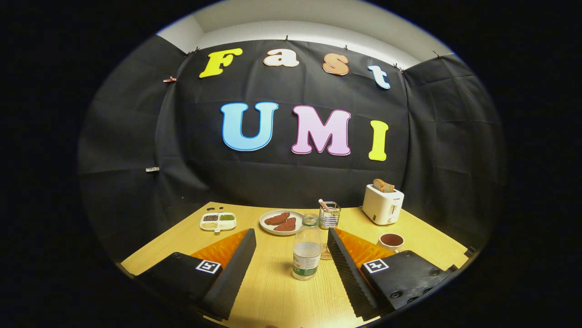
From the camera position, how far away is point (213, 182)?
0.762m

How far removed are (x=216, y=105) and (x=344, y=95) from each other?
2.595ft

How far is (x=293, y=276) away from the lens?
286 millimetres

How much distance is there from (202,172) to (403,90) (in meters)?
1.739

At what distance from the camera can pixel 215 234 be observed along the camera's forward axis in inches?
17.79

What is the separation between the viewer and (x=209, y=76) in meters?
0.651

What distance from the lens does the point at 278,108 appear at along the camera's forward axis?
0.752m

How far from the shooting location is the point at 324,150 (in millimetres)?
814

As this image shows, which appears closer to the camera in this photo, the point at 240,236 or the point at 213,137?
the point at 240,236

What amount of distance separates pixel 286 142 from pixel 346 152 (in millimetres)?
358

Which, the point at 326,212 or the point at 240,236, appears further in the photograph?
the point at 326,212

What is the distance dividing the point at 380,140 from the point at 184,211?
1.411 m

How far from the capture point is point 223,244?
101 millimetres

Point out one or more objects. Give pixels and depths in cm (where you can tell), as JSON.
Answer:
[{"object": "wire holder", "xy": [329, 214]}, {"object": "white cup", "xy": [390, 242], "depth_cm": 31.6}, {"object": "small divided dish", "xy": [218, 221], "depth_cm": 52.8}, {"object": "round coaster", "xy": [325, 253], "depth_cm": 37.3}, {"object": "wooden table", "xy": [278, 296]}, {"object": "plate", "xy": [282, 222], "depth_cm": 60.3}]

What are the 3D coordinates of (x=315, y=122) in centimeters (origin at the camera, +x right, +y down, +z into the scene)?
(11.9, -30.6, 78.9)

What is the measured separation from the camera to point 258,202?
2.646ft

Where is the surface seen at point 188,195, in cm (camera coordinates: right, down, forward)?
(-66.3, 18.2, 74.2)

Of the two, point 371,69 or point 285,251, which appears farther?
point 371,69
